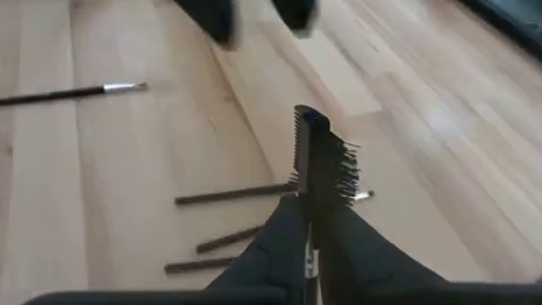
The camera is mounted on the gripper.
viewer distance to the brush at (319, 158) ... 11cm
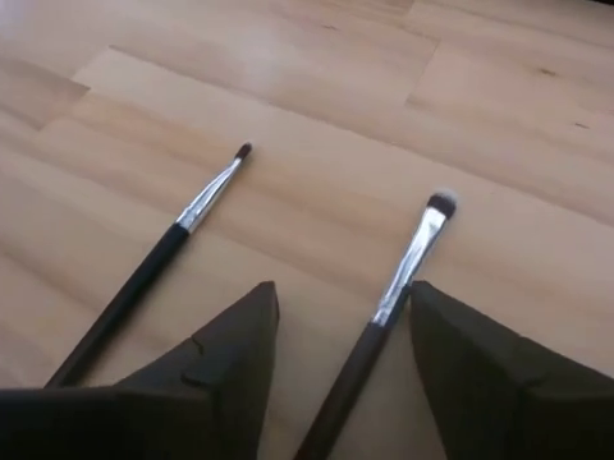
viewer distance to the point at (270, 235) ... 9cm
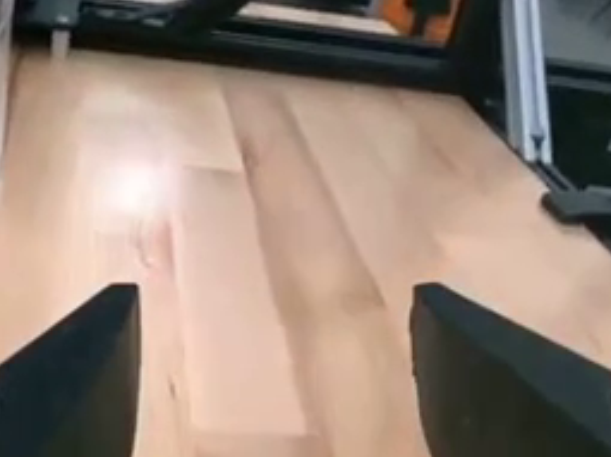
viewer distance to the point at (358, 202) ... 43cm
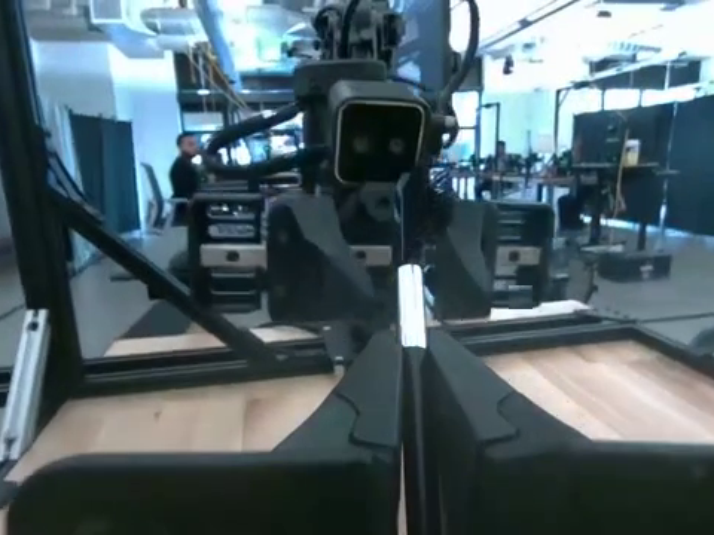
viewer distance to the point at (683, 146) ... 445cm
